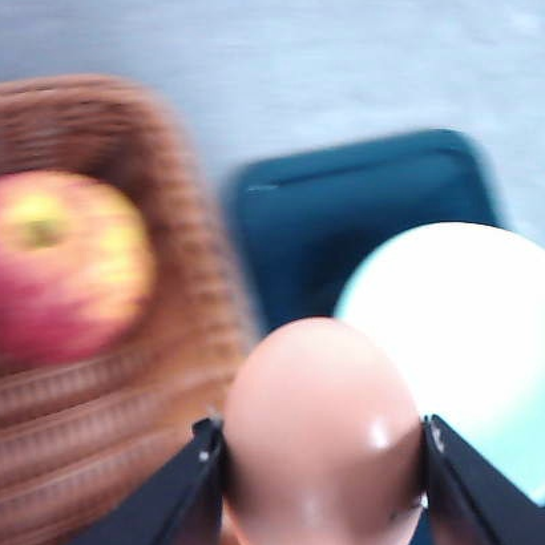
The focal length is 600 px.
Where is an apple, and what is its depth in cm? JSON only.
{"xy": [41, 261], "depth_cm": 21.0}
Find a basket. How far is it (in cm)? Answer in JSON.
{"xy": [12, 453], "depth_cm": 25.6}
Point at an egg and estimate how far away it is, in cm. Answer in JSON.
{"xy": [322, 426], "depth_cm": 10.9}
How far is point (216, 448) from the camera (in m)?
0.113
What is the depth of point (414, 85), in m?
0.382
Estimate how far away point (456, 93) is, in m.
0.391
